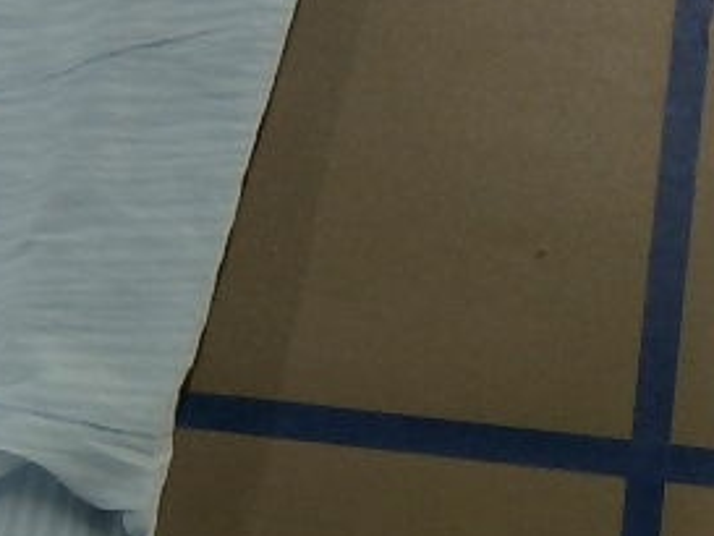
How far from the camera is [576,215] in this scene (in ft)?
1.064

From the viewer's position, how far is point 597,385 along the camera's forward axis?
0.315 metres

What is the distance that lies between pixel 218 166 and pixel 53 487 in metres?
0.094

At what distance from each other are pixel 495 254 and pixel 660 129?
5.5cm

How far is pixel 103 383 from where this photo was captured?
30.2 centimetres

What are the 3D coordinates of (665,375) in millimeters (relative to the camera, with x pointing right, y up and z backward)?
(80, -28, -315)

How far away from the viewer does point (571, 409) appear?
314mm

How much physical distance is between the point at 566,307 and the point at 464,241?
0.032m

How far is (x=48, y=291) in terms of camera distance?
1.026 ft

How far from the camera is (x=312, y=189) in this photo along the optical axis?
0.328 m

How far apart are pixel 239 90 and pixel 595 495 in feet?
0.460

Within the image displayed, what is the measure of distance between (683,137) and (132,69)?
147mm

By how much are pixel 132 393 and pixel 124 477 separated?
21 millimetres

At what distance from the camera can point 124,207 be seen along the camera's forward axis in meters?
0.317

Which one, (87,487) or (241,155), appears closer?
(87,487)

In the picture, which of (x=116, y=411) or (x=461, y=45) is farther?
(x=461, y=45)

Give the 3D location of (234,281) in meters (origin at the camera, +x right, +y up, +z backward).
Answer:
(-0.033, -0.004, -0.323)

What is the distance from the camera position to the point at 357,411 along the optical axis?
0.316 metres

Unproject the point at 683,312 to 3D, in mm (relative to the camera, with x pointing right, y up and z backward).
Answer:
(85, -12, -318)

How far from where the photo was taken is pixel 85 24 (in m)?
0.332
